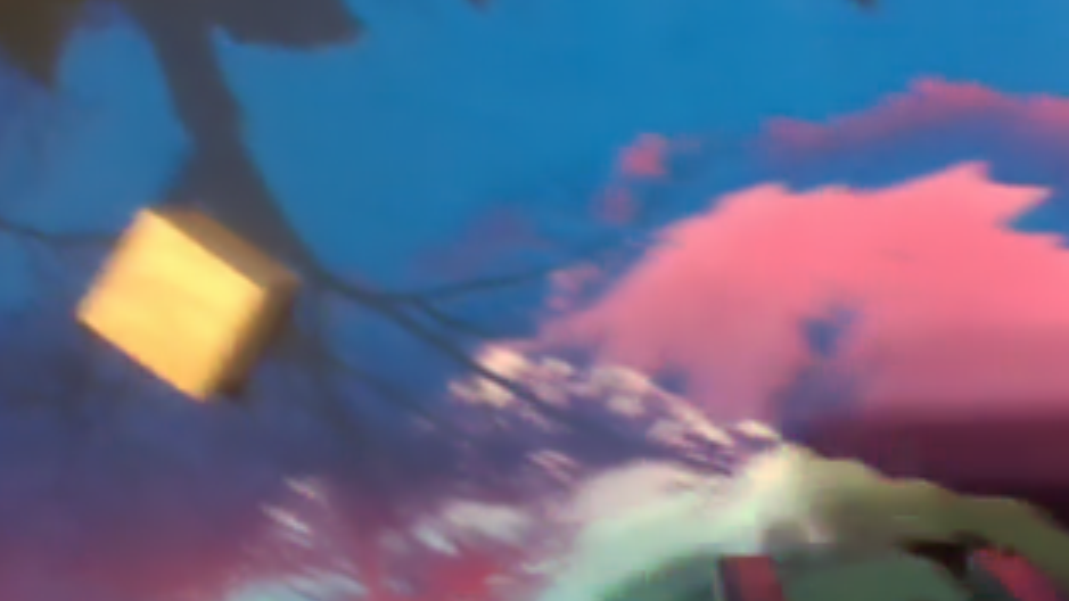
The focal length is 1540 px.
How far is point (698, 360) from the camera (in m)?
0.359
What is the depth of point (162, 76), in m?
0.370
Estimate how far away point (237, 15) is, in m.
0.367
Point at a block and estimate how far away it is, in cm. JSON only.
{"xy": [192, 295], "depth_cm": 34.1}
